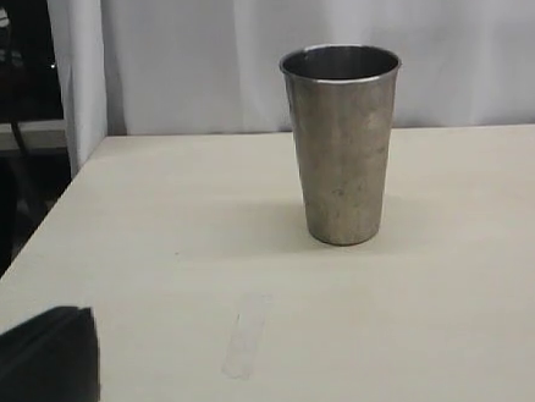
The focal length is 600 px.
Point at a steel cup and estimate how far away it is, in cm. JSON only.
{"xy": [340, 139], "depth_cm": 42.6}
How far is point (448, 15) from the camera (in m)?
0.626
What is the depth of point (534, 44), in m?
0.648
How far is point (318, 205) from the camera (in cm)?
47.1
